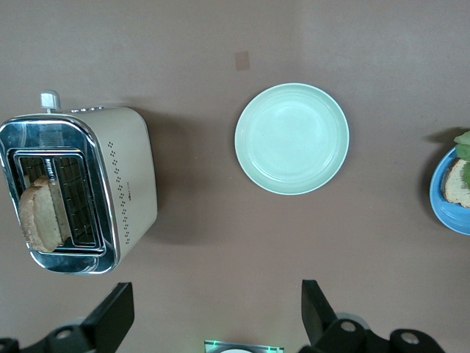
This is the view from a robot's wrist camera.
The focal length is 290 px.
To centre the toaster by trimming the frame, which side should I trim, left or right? Right.
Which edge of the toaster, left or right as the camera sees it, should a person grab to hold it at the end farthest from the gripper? Left.
